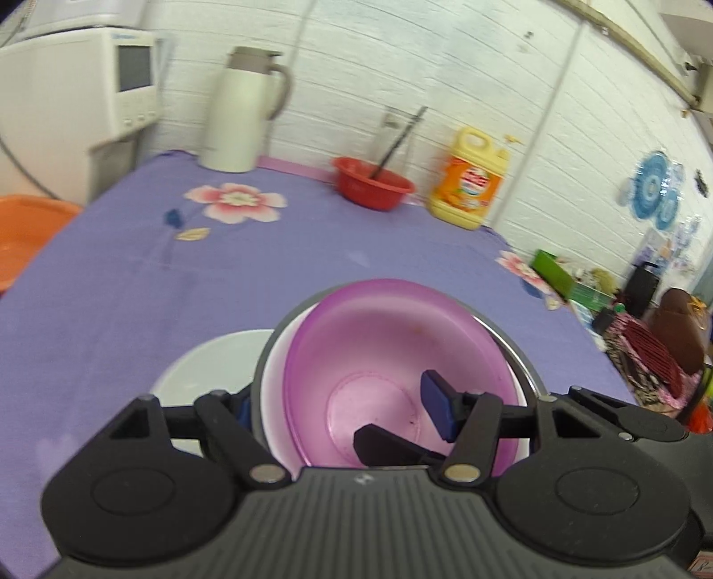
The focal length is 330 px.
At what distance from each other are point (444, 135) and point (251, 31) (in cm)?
53.3

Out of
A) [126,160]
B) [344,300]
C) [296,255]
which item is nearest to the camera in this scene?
[344,300]

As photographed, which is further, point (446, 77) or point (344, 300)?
point (446, 77)

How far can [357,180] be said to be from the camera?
2.009 ft

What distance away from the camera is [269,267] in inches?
14.71

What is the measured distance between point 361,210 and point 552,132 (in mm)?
642

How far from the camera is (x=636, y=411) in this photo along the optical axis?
0.133 meters

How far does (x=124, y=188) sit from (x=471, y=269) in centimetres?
61.3

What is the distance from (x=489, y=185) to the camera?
2.383ft

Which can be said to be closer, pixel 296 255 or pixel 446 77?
pixel 296 255

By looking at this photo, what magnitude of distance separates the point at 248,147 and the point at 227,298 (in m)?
0.420

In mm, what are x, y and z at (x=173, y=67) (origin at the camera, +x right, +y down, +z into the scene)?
(-444, -520, 520)

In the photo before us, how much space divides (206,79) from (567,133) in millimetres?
985

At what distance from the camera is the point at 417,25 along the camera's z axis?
1.866ft

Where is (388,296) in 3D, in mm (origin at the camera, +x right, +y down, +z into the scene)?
(9, 0, 156)

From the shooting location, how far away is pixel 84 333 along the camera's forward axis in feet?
0.657

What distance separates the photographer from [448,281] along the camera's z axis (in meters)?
0.506

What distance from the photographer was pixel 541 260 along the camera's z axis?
1.004m

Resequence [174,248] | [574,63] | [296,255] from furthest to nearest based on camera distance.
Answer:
[574,63]
[296,255]
[174,248]

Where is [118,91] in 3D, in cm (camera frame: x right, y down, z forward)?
(-44.3, -36.3, 37.4)

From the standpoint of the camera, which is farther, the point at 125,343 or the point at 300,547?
the point at 125,343

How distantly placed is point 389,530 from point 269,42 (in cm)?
80.9

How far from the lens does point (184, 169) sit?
52.4 cm
